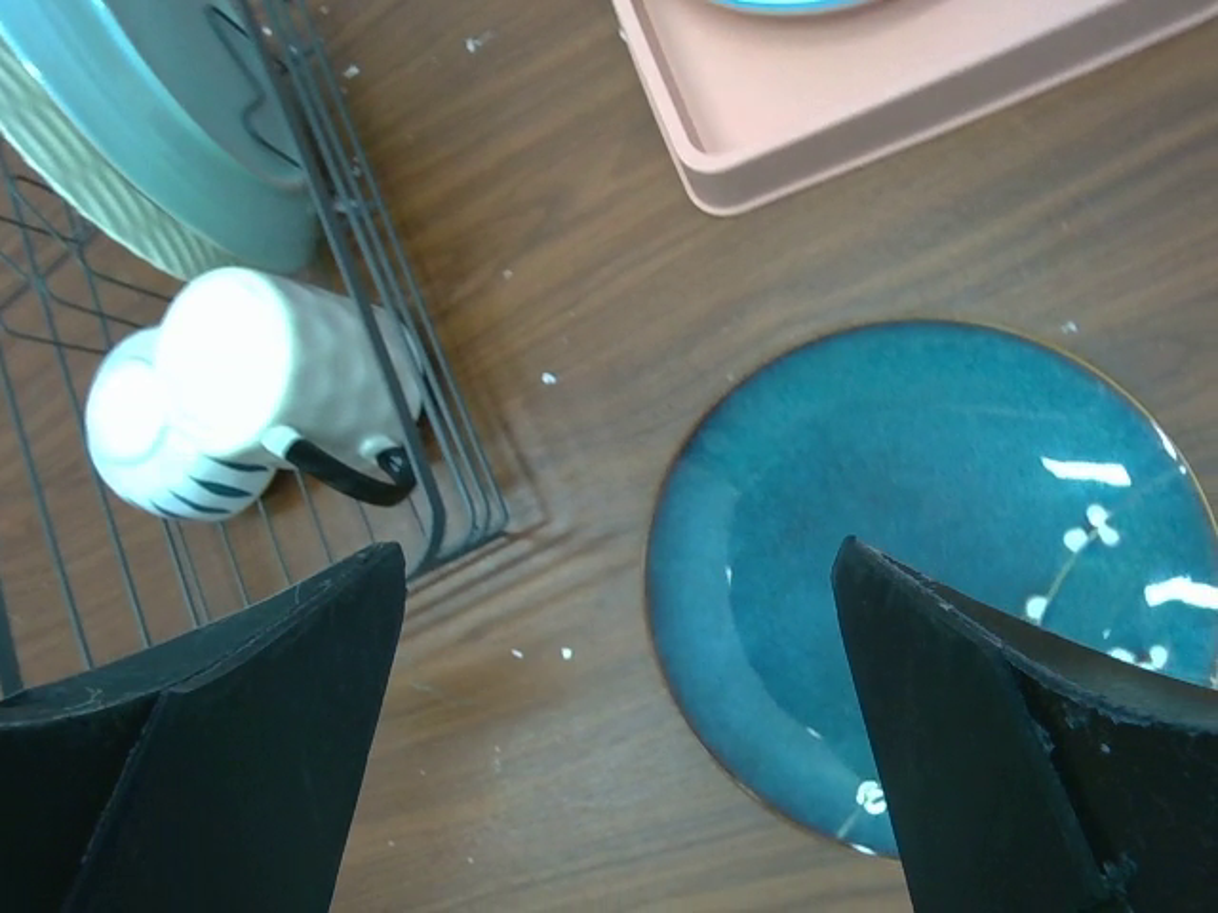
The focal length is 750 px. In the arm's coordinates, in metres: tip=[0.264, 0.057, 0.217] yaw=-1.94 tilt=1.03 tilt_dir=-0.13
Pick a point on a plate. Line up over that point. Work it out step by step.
Plate: pixel (965, 447)
Spot straight below the gripper: (781, 552)
Offset right in the image ≈ 0.075 m
Offset up in the image ≈ 0.041 m
Image right, in the arm's axes = (cos(yaw), sin(yaw)) = (cos(-1.94), sin(-1.94)) = (-0.361, -0.933)
Image up, in the arm's axes = (-sin(yaw), cos(yaw)) = (0.933, -0.361)
Move = offset right × image right + offset up × image up = 0.075 × (-0.361, -0.933) + 0.041 × (0.933, -0.361) = (0.011, -0.085) m
Goal = tip + move = (0.264, 0.057) + (0.011, -0.085) = (0.275, -0.028) m
Length of the move = √(0.011² + (-0.085)²) = 0.086 m
Lined up to begin with (within 0.02 m)? 0.086 ≥ 0.02, so no
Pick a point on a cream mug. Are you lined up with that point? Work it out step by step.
Cream mug: pixel (269, 369)
Spot straight below the gripper: (781, 552)
Offset right in the image ≈ -0.184 m
Offset up in the image ≈ 0.073 m
Image right, in the arm's axes = (cos(yaw), sin(yaw)) = (cos(-1.94), sin(-1.94)) = (-0.361, -0.933)
Image up, in the arm's axes = (-sin(yaw), cos(yaw)) = (0.933, -0.361)
Move = offset right × image right + offset up × image up = -0.184 × (-0.361, -0.933) + 0.073 × (0.933, -0.361) = (0.135, 0.145) m
Goal = tip + move = (0.264, 0.057) + (0.135, 0.145) = (0.399, 0.202) m
Length of the move = √(0.135² + 0.145²) = 0.198 m
Lined up (within 0.02 m)? 0.198 ≥ 0.02, so no
